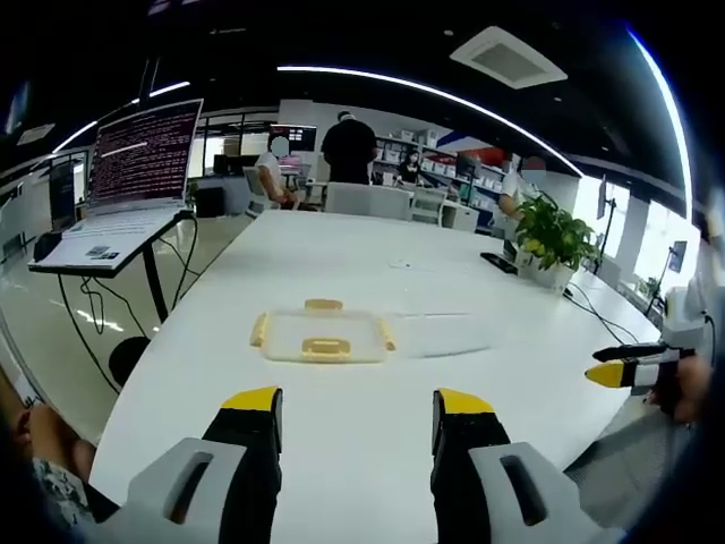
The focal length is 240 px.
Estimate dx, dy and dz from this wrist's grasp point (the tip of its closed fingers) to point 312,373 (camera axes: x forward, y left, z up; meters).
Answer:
(0.156, 0.056, -0.066)

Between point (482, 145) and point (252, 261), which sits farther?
point (482, 145)

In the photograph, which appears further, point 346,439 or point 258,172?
point 258,172

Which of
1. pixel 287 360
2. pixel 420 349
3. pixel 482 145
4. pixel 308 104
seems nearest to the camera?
pixel 287 360

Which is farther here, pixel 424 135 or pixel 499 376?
pixel 424 135

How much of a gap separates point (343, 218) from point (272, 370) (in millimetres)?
903

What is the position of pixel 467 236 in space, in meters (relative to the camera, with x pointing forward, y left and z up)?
(1.174, -0.576, 0.235)

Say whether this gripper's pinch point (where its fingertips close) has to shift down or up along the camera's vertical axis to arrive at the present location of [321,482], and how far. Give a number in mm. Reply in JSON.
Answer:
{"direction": "down", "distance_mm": 132}

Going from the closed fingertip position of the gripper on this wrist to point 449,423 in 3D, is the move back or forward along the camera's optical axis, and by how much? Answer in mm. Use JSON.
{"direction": "back", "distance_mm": 49}

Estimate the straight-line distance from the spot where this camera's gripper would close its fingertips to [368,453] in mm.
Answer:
139

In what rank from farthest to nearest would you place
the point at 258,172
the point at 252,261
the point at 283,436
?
1. the point at 258,172
2. the point at 252,261
3. the point at 283,436

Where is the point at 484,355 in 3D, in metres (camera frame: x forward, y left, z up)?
(0.346, -0.208, -0.124)

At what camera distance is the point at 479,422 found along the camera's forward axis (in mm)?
73

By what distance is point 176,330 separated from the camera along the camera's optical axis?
289 millimetres

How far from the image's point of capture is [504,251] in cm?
93.7

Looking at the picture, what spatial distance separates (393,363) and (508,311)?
35.9cm

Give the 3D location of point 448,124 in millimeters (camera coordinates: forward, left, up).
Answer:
(4649, -2163, 3805)

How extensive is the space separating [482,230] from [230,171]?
5.478 meters

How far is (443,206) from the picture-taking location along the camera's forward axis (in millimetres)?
3375

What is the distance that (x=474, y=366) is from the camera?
1.056 ft

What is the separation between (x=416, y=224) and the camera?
119.2 centimetres

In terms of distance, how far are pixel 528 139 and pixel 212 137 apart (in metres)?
7.593

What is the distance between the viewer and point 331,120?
4586mm

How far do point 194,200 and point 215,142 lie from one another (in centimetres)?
180.0

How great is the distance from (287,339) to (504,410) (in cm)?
32.3

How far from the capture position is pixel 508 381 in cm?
29.3

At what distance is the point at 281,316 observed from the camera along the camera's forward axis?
1.217 feet
